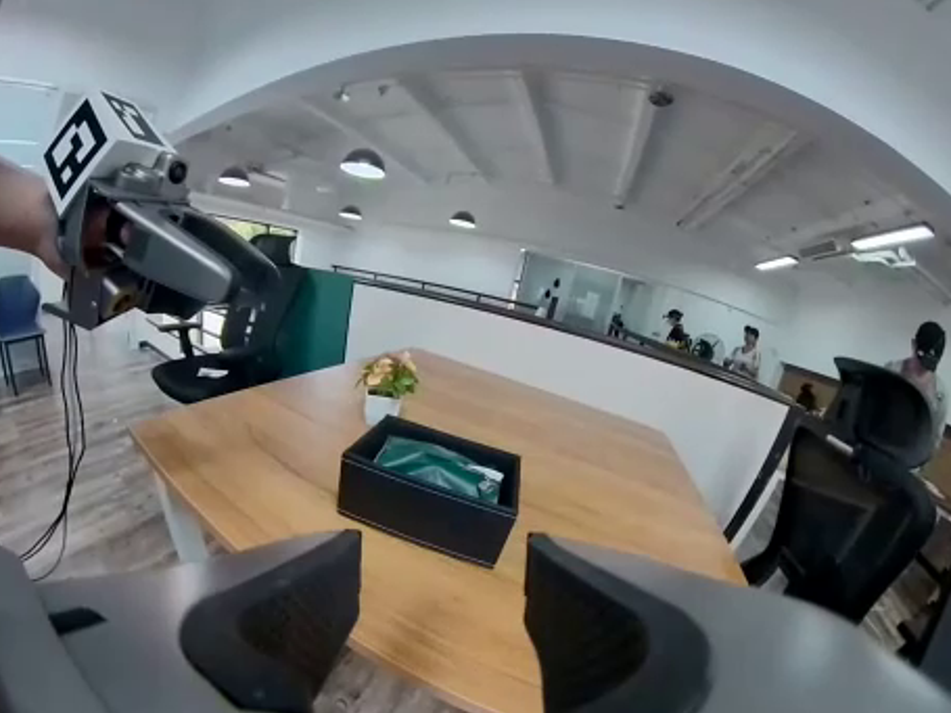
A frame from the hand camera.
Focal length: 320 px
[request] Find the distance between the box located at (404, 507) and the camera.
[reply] 13.7 in
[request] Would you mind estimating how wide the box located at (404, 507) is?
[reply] 8.1 in
